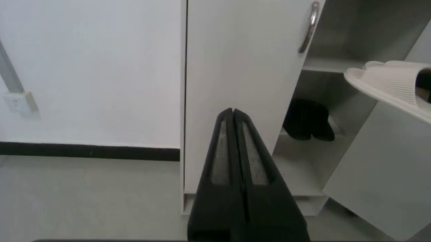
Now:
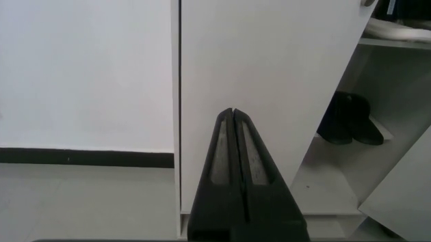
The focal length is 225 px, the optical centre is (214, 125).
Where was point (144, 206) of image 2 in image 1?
[154, 190]
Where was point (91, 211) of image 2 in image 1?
[112, 194]
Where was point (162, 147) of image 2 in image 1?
[170, 143]
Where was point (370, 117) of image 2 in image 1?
[329, 120]
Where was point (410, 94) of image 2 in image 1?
[354, 104]
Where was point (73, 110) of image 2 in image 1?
[98, 113]
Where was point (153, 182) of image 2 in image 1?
[161, 172]
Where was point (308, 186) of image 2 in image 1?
[284, 174]
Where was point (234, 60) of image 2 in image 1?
[222, 85]
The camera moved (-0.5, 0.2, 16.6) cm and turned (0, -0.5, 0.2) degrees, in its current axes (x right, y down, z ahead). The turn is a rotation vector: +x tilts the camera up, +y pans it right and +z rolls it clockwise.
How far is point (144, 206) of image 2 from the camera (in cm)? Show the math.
In image 1: (154, 190)
Lens distortion: small
Without the rotation = (154, 190) rotated by (0, 0.5, -0.2) degrees = (156, 190)
Parallax in y = 190 - 206 = -16 px
Pixels from centre = 190 - 125 = 65 px
Depth = (focal length * move down - pixels from centre * move ahead) / parallax = (225 * 0.2 - 65 * 16.6) / (-16) = (45 - 1079) / (-16) = -1034 / (-16) = 64.6 cm
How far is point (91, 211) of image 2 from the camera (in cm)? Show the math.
In image 1: (112, 194)
Lens distortion: small
Without the rotation = (112, 194) rotated by (0, 0.5, -0.2) degrees = (115, 194)
Parallax in x = 115 - 91 = 24 px
Pixels from centre = 115 - 214 = -99 px
Depth = (focal length * move right - pixels from centre * move ahead) / parallax = (225 * (-0.5) - (-99) * 16.6) / 24 = (-112.5 - (-1643.4)) / 24 = 1530.9 / 24 = 63.8 cm
